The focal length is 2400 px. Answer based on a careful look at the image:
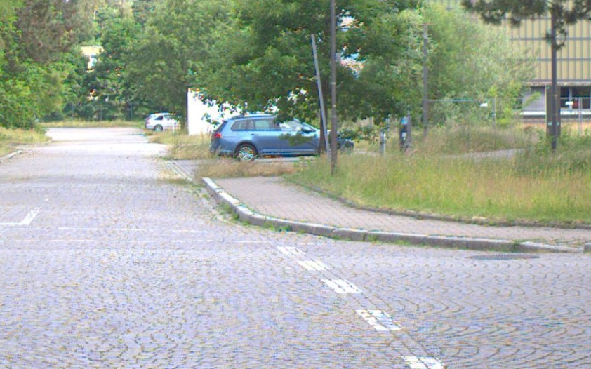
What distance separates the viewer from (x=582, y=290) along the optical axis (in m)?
19.8

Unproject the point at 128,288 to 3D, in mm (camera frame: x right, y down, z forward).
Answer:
(-1375, 849, 19709)

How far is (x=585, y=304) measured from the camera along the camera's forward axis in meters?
18.5

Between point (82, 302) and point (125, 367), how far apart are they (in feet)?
13.7

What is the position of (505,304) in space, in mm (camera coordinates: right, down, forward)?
(1592, 900, 18411)

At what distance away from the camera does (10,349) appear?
48.3 ft

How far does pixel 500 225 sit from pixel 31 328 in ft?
50.9

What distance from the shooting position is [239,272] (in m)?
22.0

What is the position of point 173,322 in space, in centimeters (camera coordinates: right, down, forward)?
(-84, 95, 1660)

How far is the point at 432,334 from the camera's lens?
1602 centimetres

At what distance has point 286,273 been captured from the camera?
21.9m

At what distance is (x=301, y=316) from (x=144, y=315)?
114cm

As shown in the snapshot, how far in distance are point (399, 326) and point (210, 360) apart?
2662mm

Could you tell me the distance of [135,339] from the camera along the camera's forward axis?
15.3m

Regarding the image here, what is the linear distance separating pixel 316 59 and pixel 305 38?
0.75m

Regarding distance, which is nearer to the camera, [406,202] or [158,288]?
[158,288]

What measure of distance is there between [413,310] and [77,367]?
14.8 feet

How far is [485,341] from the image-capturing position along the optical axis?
50.7 ft

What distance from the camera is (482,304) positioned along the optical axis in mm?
18433
